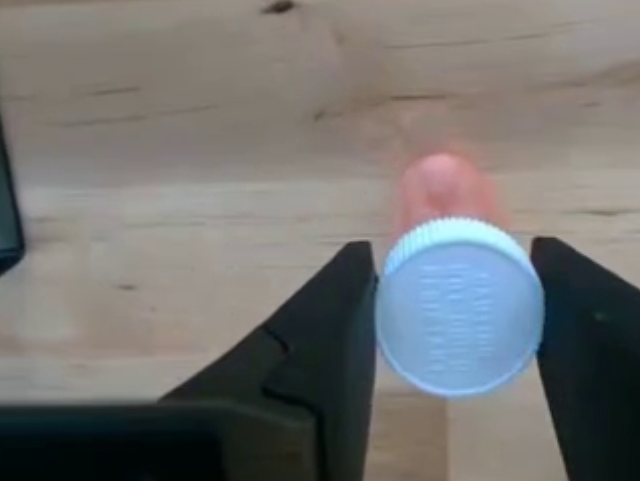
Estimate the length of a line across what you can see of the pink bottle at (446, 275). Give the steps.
Real size ~ 2.2 cm
Endpoints: (384, 271), (538, 281)
Apparent size = sqrt((538 - 384)**2 + (281 - 271)**2) = 154 px
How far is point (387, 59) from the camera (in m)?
0.150
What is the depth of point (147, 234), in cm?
16.2
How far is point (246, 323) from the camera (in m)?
0.167
